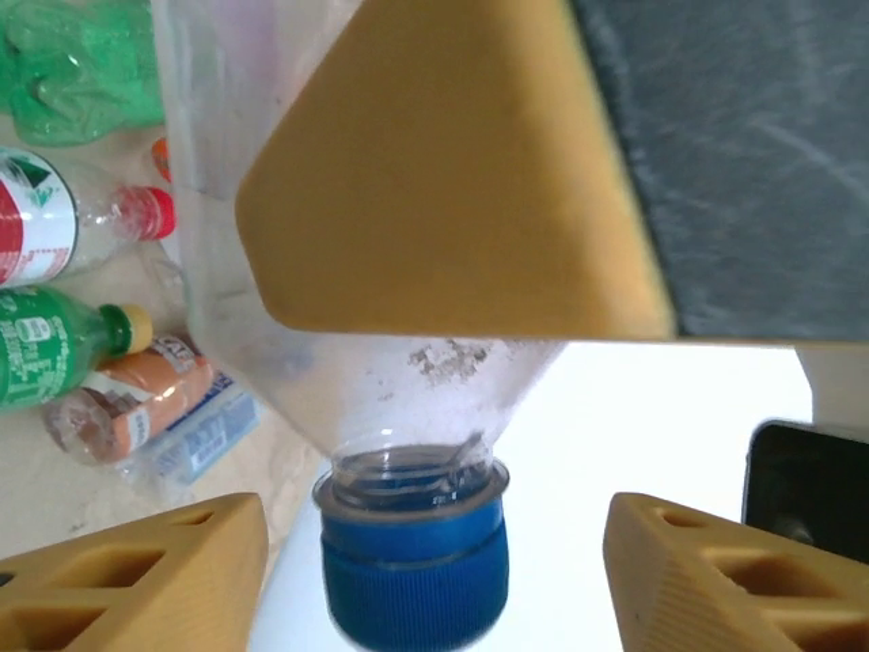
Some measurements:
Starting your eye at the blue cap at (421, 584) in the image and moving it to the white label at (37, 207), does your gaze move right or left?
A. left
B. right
A. left
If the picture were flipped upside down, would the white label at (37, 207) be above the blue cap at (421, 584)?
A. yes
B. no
B. no
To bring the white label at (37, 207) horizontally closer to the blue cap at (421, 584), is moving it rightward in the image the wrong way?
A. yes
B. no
B. no
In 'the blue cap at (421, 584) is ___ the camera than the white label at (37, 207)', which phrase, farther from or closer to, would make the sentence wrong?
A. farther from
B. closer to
A. farther from
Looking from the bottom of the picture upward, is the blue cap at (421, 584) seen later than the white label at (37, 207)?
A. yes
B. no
B. no
